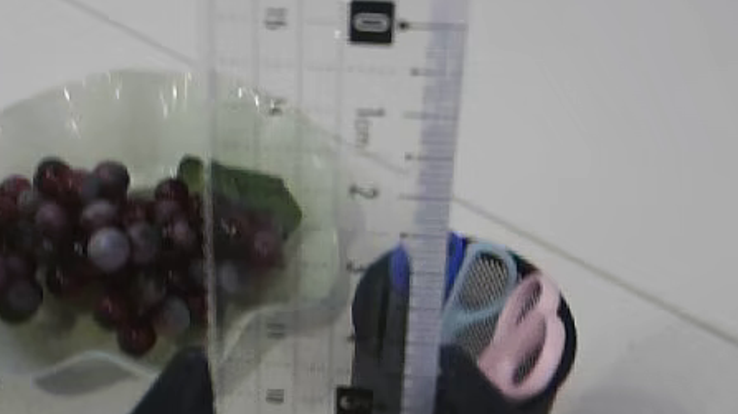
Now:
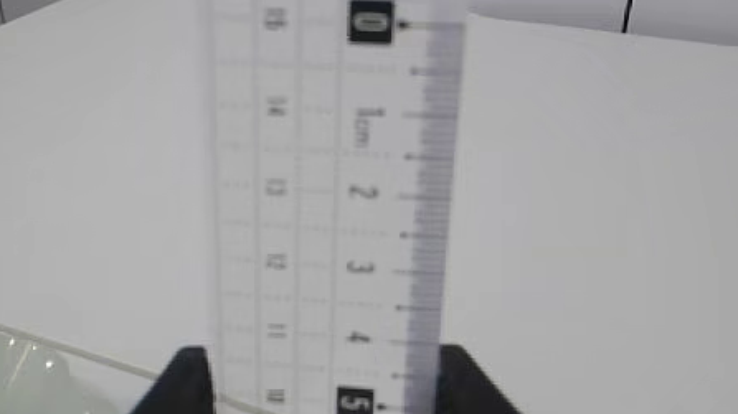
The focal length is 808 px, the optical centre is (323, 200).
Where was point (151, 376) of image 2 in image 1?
[349, 141]
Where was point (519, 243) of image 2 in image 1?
[644, 90]
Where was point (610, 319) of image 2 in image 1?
[700, 157]
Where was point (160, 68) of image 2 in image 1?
out of view
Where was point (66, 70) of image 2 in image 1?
out of view
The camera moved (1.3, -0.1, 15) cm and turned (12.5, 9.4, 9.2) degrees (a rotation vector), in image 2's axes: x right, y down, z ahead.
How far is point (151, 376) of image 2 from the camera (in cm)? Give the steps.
Same point in image 1: (349, 141)
Lens distortion: small
Without the rotation = (349, 141) rotated by (-12.5, -9.4, -9.2) degrees = (220, 325)
Parallax in x = 220 - 151 = 69 px
Pixels from centre = 220 - 323 = -103 px
Depth = (focal length · move right - pixels from centre · move ahead) / parallax = (808 · 1.3 - (-103) · 15) / 69 = (1050.4 - (-1545)) / 69 = 2595.4 / 69 = 37.6 cm
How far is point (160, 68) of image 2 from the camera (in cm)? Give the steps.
Same point in image 1: out of view, so can't triangulate
Depth ≈ 71.4 cm
